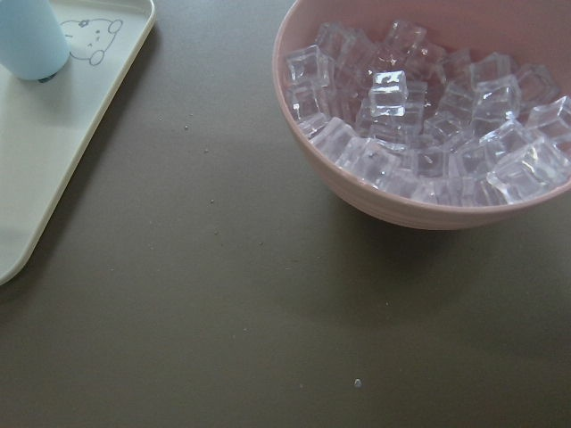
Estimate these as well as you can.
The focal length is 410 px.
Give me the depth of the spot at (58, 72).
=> 37.7 centimetres.
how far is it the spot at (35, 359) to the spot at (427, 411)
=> 25.4 centimetres.
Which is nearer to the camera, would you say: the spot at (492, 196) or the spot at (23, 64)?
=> The spot at (492, 196).
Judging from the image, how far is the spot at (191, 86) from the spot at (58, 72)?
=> 12.6 centimetres.
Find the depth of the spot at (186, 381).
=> 26.4 centimetres.
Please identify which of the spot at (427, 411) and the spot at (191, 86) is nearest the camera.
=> The spot at (427, 411).
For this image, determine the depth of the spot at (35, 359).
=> 27.5 centimetres.
